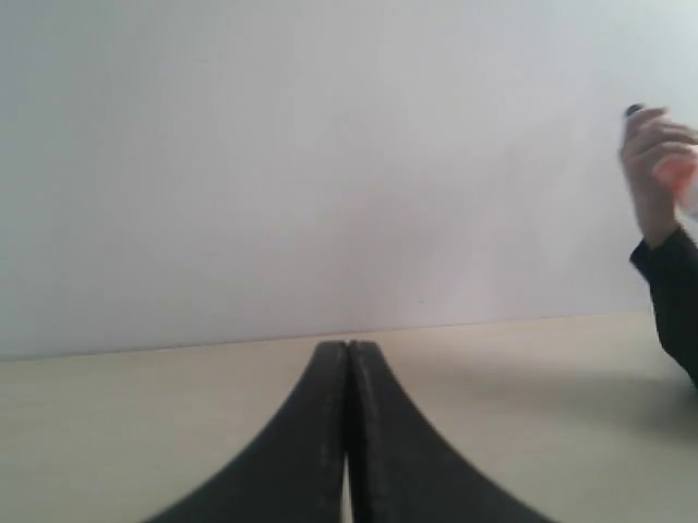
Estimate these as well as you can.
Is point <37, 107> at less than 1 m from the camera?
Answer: Yes.
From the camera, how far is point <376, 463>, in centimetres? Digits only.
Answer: 7.2
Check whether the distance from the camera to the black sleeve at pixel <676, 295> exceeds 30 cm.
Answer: Yes.
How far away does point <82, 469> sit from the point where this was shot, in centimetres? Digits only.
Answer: 45.7
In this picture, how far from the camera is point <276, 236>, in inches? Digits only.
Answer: 27.7
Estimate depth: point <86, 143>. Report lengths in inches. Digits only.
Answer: 22.9
